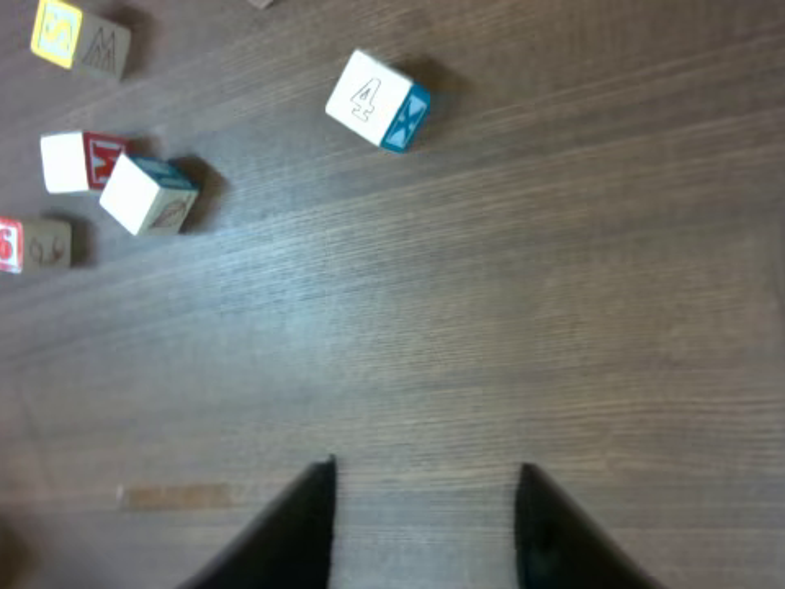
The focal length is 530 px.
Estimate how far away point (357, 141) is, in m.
0.259
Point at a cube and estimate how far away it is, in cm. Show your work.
Location: (28, 244)
Edges: (25, 271), (29, 219)
Apparent size = √((29 − 25)² + (271 − 219)²) = 52 px
Real size ≈ 3.0 cm
Distance from the camera = focal length × real size / apparent size = 530 × 3.0 / 52 = 30.6 cm
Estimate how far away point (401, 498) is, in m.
0.274
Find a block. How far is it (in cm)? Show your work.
Location: (376, 103)
Edges: (339, 81), (418, 126)
Apparent size = √((418 − 339)² + (126 − 81)²) = 91 px
Real size ≈ 4.0 cm
Distance from the camera = focal length × real size / apparent size = 530 × 4.0 / 91 = 23.3 cm
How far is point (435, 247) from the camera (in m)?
0.254
